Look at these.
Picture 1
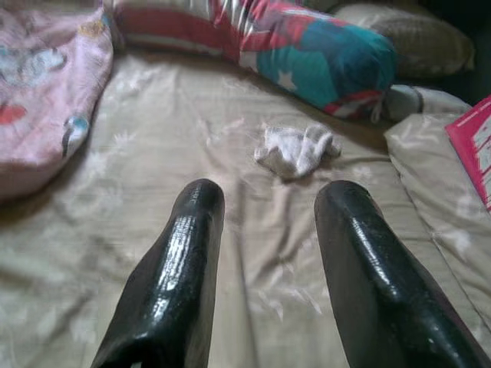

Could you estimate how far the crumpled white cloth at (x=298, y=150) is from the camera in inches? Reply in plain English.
In this image, the depth of the crumpled white cloth at (x=298, y=150) is roughly 25.5 inches.
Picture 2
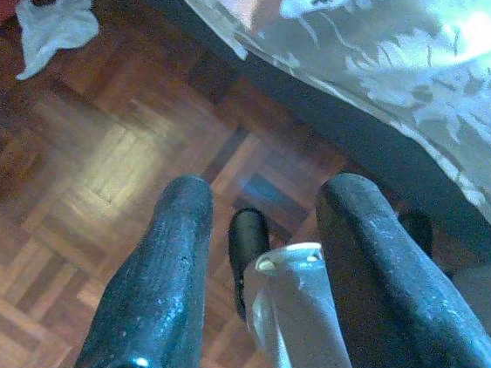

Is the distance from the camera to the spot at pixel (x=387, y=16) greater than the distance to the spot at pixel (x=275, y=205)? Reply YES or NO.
NO
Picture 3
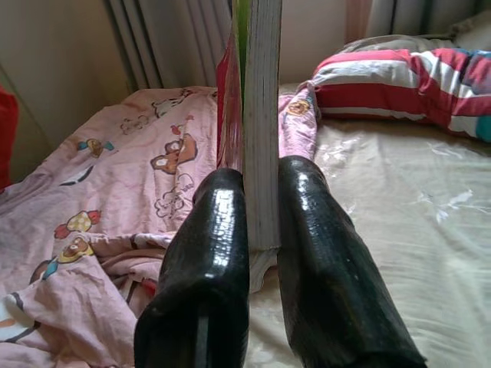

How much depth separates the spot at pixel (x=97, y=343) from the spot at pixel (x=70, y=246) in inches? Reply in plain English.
With the spot at pixel (x=97, y=343) set to zero depth, the spot at pixel (x=70, y=246) sits at 5.0 inches.
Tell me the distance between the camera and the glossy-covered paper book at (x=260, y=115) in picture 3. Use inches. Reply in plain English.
The glossy-covered paper book at (x=260, y=115) in picture 3 is at a depth of 3.0 inches.
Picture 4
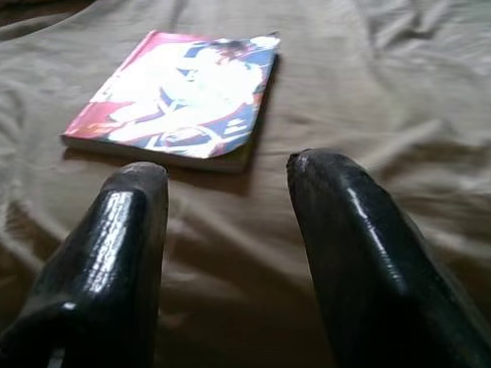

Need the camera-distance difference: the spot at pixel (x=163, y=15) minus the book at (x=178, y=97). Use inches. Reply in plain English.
Compared with the book at (x=178, y=97), the spot at pixel (x=163, y=15) is farther from the lens by 6.1 inches.
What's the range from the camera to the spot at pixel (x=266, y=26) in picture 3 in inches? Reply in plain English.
Looking through the camera, the spot at pixel (x=266, y=26) in picture 3 is about 3.0 inches away.
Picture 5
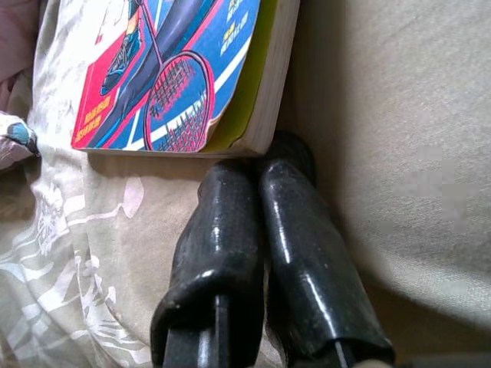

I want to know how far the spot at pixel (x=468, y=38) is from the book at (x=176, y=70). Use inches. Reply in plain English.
In the real scene, the spot at pixel (x=468, y=38) and the book at (x=176, y=70) are separated by 3.4 inches, point to point.
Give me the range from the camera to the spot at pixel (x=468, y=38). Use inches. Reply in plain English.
Measured from the camera, the spot at pixel (x=468, y=38) is 2.5 inches away.
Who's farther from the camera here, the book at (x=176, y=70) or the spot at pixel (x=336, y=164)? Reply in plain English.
Of the book at (x=176, y=70) and the spot at pixel (x=336, y=164), the more remote from the camera is the book at (x=176, y=70).
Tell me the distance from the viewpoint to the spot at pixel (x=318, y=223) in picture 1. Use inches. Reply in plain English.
The spot at pixel (x=318, y=223) in picture 1 is at a depth of 4.1 inches.
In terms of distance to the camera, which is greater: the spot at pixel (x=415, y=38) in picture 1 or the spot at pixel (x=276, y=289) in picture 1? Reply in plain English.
Out of the spot at pixel (x=415, y=38) in picture 1 and the spot at pixel (x=276, y=289) in picture 1, the one further from the camera is the spot at pixel (x=415, y=38) in picture 1.
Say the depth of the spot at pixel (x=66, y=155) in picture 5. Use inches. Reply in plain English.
The spot at pixel (x=66, y=155) in picture 5 has a depth from the camera of 8.5 inches.
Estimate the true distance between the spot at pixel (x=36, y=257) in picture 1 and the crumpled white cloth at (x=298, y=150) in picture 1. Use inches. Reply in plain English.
distance from the spot at pixel (x=36, y=257) in picture 1 to the crumpled white cloth at (x=298, y=150) in picture 1 is roughly 19.3 inches
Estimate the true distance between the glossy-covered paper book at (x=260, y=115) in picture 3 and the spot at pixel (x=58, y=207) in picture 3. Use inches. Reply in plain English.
distance from the glossy-covered paper book at (x=260, y=115) in picture 3 to the spot at pixel (x=58, y=207) in picture 3 is roughly 33.3 inches
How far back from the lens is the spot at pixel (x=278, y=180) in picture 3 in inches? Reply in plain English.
The distance between the lens and the spot at pixel (x=278, y=180) in picture 3 is 3.1 inches.
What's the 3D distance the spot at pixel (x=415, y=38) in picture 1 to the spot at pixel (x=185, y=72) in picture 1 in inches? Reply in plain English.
The 3D distance between the spot at pixel (x=415, y=38) in picture 1 and the spot at pixel (x=185, y=72) in picture 1 comes to 25.4 inches.
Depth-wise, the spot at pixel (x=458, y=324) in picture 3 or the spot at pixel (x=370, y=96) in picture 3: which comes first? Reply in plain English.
Of the spot at pixel (x=458, y=324) in picture 3 and the spot at pixel (x=370, y=96) in picture 3, the lower depth value goes to the spot at pixel (x=458, y=324) in picture 3.
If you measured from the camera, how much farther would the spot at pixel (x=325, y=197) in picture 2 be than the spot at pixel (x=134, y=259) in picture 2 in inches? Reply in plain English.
The distance from the camera to the spot at pixel (x=325, y=197) in picture 2 exceeds that to the spot at pixel (x=134, y=259) in picture 2 by 1.3 inches.
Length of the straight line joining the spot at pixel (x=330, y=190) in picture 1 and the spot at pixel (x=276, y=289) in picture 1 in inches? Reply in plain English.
The straight-line distance between the spot at pixel (x=330, y=190) in picture 1 and the spot at pixel (x=276, y=289) in picture 1 is 14.6 inches.
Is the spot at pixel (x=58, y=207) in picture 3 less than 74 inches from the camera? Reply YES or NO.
YES
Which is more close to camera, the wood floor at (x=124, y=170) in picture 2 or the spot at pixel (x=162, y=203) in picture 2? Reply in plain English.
Looking at the wood floor at (x=124, y=170) in picture 2 and the spot at pixel (x=162, y=203) in picture 2, the camera sits closer to the spot at pixel (x=162, y=203) in picture 2.
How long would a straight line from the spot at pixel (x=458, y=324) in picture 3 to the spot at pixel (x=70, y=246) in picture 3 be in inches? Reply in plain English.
The vector from the spot at pixel (x=458, y=324) in picture 3 to the spot at pixel (x=70, y=246) in picture 3 has a length of 25.5 inches.
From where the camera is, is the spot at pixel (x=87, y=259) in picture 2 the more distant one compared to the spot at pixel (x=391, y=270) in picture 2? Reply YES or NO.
YES
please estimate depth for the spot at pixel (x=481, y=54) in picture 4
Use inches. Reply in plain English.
The spot at pixel (x=481, y=54) in picture 4 lies at roughly 17.6 inches from the camera.
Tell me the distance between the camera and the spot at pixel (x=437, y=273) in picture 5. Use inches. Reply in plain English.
The spot at pixel (x=437, y=273) in picture 5 appears at a camera distance of 2.6 inches.
